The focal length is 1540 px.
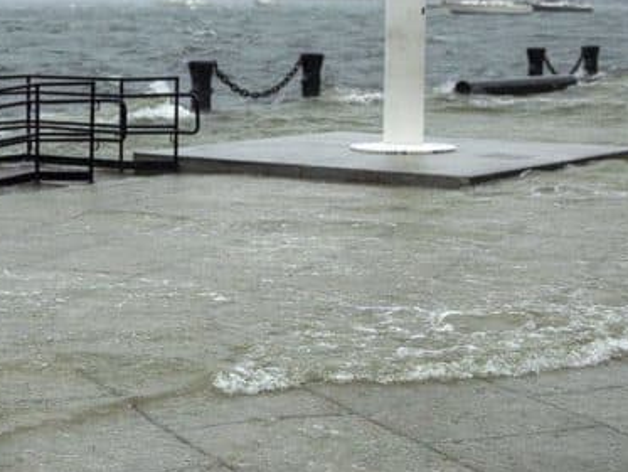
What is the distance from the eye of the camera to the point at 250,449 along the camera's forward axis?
6311mm

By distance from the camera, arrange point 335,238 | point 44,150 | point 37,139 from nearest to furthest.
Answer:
1. point 335,238
2. point 37,139
3. point 44,150

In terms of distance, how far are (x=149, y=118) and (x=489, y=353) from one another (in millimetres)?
21217

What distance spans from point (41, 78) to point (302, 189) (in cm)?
371

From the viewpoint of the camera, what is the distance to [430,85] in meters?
49.1

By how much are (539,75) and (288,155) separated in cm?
2606

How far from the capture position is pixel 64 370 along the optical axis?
7.67m

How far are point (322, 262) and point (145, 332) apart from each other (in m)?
2.64

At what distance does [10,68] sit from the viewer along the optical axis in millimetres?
67001

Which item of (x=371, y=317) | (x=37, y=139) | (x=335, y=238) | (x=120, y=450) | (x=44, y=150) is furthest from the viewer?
(x=44, y=150)

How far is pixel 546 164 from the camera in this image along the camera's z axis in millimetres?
16735

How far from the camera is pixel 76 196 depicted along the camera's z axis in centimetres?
1511

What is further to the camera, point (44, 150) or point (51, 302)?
point (44, 150)

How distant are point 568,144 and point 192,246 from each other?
9.73m

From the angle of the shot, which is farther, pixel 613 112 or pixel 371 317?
pixel 613 112

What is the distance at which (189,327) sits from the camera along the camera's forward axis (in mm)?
8671

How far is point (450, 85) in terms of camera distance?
4375cm

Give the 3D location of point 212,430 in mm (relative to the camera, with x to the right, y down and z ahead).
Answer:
(-433, 829, 6590)

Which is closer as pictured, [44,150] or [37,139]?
[37,139]

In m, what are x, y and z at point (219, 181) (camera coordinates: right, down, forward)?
(-0.98, -0.57, 15.98)

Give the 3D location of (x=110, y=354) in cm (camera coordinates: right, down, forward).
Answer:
(-107, 62, 802)

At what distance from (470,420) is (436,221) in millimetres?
6235

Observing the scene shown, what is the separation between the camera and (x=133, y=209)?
13.9 meters
